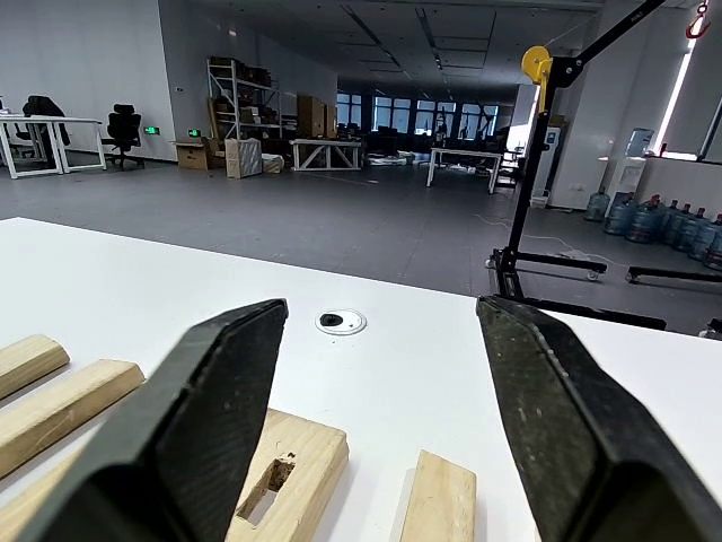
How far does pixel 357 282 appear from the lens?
18.93 inches

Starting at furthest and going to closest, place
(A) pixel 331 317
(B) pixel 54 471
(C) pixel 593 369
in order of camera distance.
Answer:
(A) pixel 331 317 → (B) pixel 54 471 → (C) pixel 593 369

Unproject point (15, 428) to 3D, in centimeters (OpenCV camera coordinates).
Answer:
(-21.9, 8.5, 20.5)

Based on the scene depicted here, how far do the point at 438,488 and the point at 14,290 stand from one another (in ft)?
1.70

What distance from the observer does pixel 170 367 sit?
0.204 feet

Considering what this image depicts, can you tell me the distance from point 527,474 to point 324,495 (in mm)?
157

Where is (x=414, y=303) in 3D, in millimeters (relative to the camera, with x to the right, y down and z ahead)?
(53, 19, 436)

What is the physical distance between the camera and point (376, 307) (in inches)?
16.53

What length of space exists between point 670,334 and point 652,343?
0.05 m

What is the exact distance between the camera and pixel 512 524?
0.20 meters

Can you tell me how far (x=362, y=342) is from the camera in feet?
1.15

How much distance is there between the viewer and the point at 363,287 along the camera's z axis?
47.1 centimetres

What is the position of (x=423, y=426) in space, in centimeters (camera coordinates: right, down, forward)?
(3.8, 10.4, 25.8)

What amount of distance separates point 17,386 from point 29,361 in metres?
0.02

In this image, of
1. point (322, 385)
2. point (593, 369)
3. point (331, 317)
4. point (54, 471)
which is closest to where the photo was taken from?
point (593, 369)

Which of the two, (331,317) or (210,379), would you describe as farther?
(331,317)

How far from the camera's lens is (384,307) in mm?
421

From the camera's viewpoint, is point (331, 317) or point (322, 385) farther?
point (331, 317)

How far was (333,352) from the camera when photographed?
332 mm

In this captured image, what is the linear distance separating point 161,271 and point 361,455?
399mm

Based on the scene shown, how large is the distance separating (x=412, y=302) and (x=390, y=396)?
17.5 centimetres

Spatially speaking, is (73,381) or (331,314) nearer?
(73,381)

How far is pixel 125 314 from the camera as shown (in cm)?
37.1
